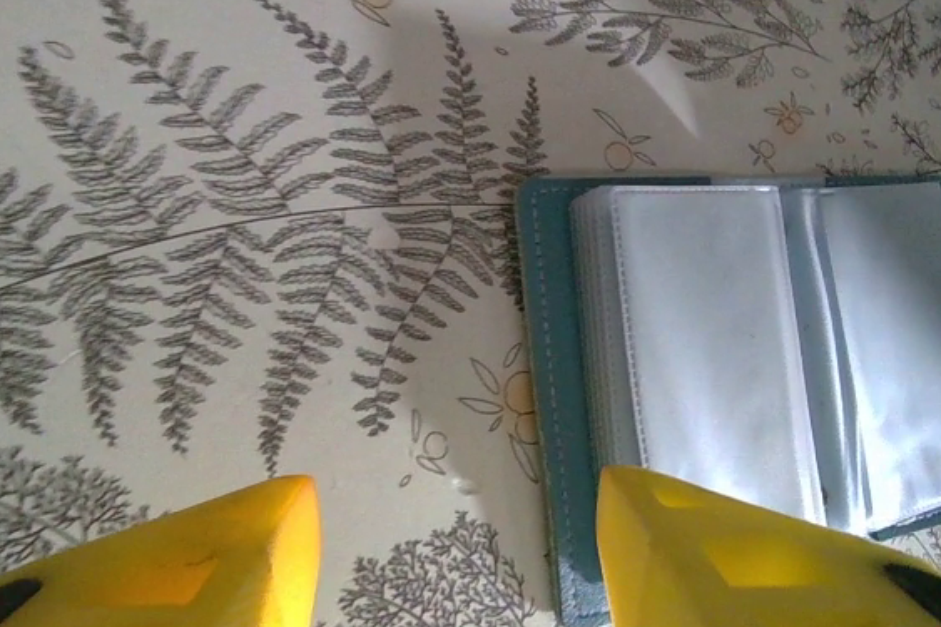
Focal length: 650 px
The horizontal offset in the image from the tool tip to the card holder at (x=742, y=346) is 7.1 cm right.
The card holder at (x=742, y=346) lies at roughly 16.0 cm from the camera.
